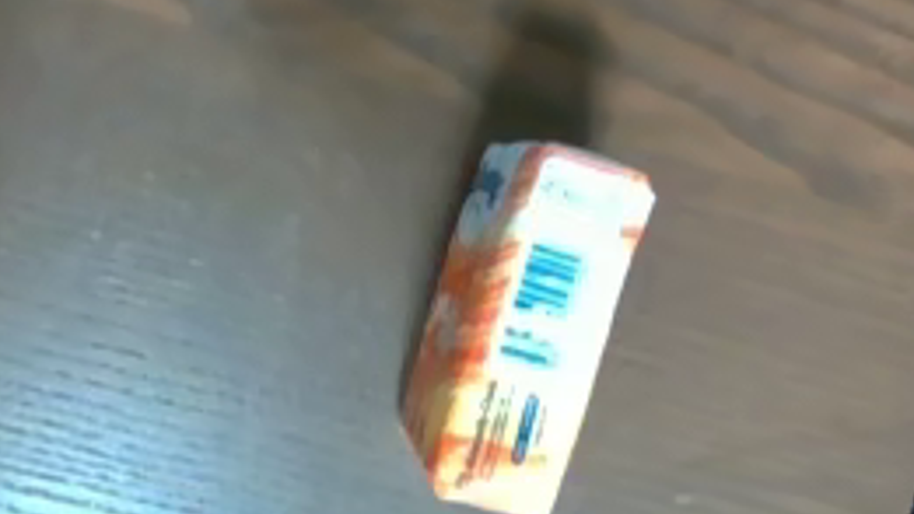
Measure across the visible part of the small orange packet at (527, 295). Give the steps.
Actual span ≈ 7.4 cm
Edge pixels: (462, 500), (575, 147)
Span in the image = sqrt((575 - 462)^2 + (500 - 147)^2) = 371 px
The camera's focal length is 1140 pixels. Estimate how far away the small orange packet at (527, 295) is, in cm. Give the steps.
Distance from the camera = focal length * actual span / span in the image = 1140 * 7.4 / 371 = 22.7 cm
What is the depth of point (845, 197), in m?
0.295
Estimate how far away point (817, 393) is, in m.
0.292
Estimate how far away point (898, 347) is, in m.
0.295
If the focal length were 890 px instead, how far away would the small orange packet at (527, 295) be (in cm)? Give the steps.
Distance from the camera = focal length * actual span / span in the image = 890 * 7.4 / 371 = 17.8 cm
